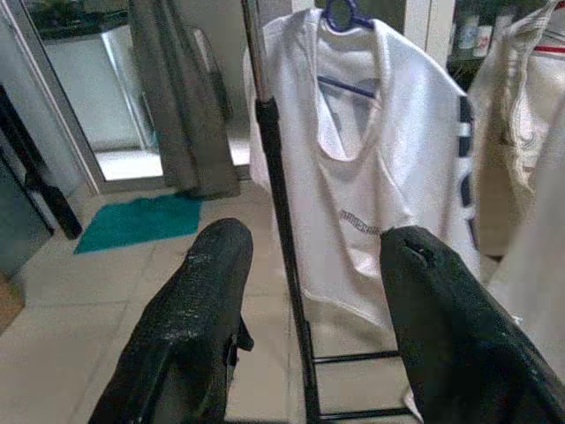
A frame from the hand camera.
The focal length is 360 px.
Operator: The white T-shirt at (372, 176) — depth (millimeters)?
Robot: The depth is 452 mm.
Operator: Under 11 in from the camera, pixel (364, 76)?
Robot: nope
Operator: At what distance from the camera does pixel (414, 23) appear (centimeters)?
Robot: It's about 93.7 cm away.
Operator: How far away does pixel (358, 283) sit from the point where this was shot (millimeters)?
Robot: Roughly 605 mm from the viewpoint.
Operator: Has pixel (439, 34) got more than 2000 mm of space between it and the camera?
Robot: nope
